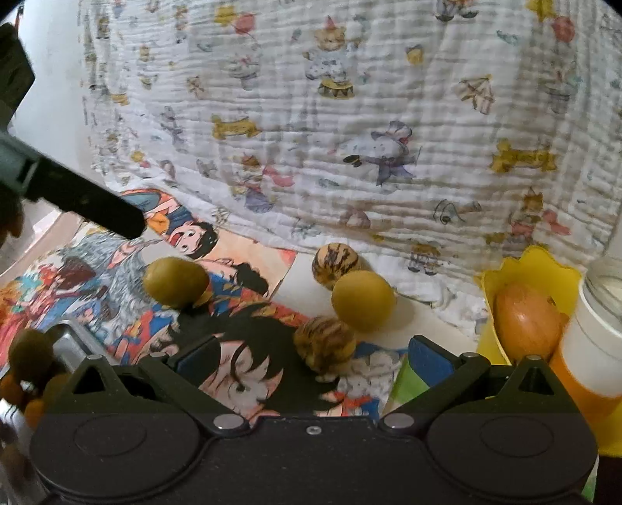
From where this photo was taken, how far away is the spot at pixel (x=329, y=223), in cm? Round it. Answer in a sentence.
The spot at pixel (x=329, y=223) sits 33 centimeters from the camera.
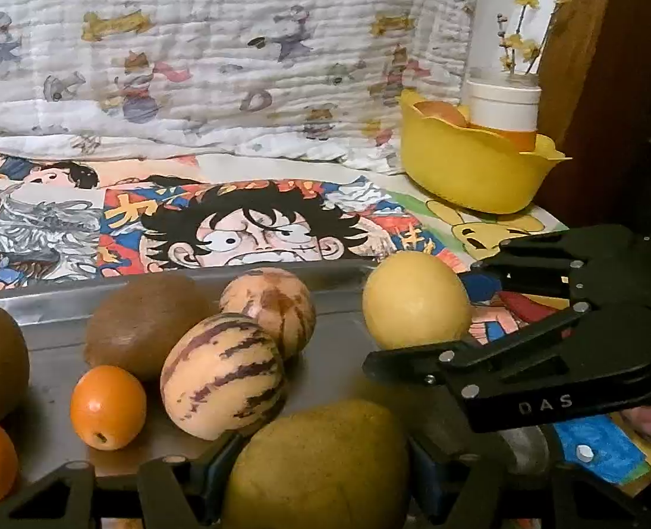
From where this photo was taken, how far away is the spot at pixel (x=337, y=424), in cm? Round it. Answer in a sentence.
The spot at pixel (x=337, y=424) sits 11 centimeters from the camera.
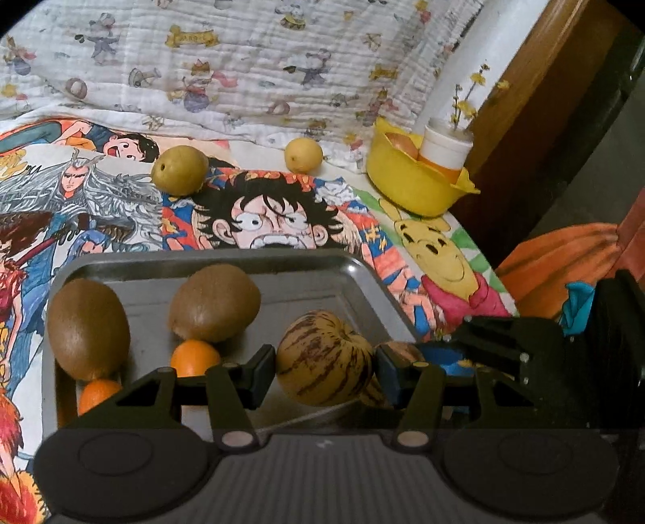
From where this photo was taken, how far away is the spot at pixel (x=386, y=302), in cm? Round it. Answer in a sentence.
The spot at pixel (x=386, y=302) sits 30 centimeters from the camera.
